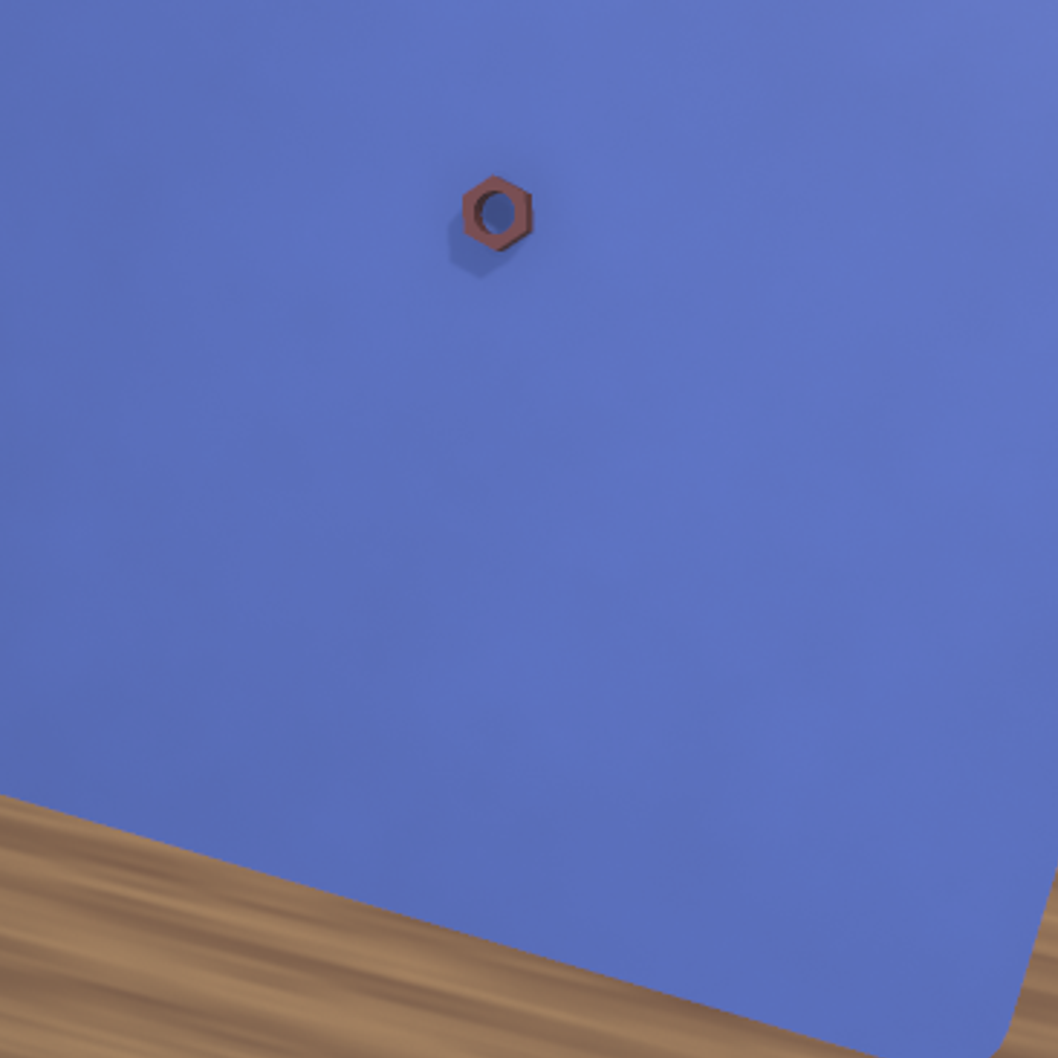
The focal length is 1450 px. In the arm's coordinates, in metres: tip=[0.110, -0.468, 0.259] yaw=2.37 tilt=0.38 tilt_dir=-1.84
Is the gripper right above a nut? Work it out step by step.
Nut: at (478, 203)
Where the gripper would land: (721, 441)
Offset right in the image ≈ -0.050 m
Offset up in the image ≈ 0.047 m
Image right, in the arm's axes = (cos(yaw), sin(yaw)) = (cos(2.37), sin(2.37)) = (-0.717, 0.697)
Image up, in the arm's axes = (-sin(yaw), cos(yaw)) = (-0.697, -0.717)
Move = offset right × image right + offset up × image up = -0.050 × (-0.717, 0.697) + 0.047 × (-0.697, -0.717) = (0.003, -0.069) m
New position = tip + move = (0.110, -0.468) + (0.003, -0.069) = (0.113, -0.537) m
Distance to move = √(0.003² + (-0.069)²) = 0.069 m
Lined up (within 0.02 m)? 0.069 ≥ 0.02, so no
